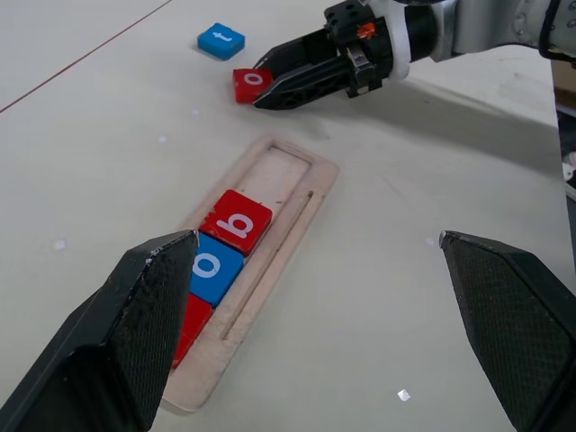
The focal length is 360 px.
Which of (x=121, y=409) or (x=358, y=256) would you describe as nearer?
(x=121, y=409)

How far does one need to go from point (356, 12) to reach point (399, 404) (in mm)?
251

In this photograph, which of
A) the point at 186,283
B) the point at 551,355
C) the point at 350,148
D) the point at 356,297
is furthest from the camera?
the point at 350,148

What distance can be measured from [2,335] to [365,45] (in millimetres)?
267

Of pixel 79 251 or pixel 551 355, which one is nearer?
pixel 551 355

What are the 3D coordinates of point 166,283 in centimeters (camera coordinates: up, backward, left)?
(-1.5, -7.8, 2.7)

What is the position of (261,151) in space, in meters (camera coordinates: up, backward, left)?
(0.046, -0.243, 0.019)

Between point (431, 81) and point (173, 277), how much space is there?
315 mm

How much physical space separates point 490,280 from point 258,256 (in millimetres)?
135

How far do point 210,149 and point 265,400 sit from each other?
0.16 m

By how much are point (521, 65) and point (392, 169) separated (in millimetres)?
246

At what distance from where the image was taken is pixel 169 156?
9.15 inches

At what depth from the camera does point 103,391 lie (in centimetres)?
5.9

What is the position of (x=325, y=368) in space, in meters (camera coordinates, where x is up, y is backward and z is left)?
(-0.073, -0.170, -0.018)

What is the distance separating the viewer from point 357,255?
209 millimetres

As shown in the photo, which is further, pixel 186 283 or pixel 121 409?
pixel 186 283

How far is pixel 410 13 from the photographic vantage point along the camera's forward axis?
245 mm

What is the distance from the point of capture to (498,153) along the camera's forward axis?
27.4 cm

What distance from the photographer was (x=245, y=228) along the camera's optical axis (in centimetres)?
19.9

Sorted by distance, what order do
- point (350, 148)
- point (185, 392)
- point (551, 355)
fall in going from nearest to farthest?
point (551, 355)
point (185, 392)
point (350, 148)

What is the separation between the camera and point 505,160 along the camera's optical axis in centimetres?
27.1

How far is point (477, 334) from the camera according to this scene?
8.4 cm

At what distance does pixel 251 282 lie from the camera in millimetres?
188
